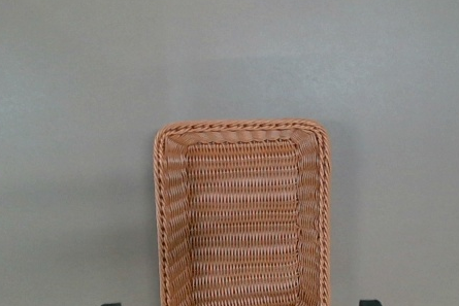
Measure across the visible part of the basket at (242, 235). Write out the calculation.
Physical span ≈ 24.5 cm
Opposite edges: (158, 238), (329, 235)
Span in the image = √((329 − 158)² + (238 − 235)²) = 171 px
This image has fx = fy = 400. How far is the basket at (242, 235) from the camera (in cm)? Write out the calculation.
Depth = focal length × physical span ÷ span in the image = 400 × 24.5 ÷ 171 = 57.3 cm
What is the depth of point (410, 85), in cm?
60.7
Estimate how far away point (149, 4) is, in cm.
57.9
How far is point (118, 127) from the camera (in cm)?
60.1
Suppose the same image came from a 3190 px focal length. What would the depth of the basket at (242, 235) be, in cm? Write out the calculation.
Depth = focal length × physical span ÷ span in the image = 3190 × 24.5 ÷ 171 = 457.0 cm
